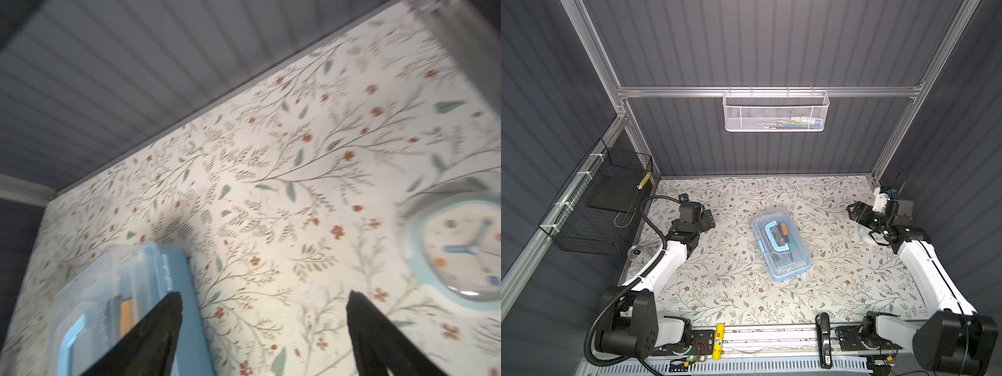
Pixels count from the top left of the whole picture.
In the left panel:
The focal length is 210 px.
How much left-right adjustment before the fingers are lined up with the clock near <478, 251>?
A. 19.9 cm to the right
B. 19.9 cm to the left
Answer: A
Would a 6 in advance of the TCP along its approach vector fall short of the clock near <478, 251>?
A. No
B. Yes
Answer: A
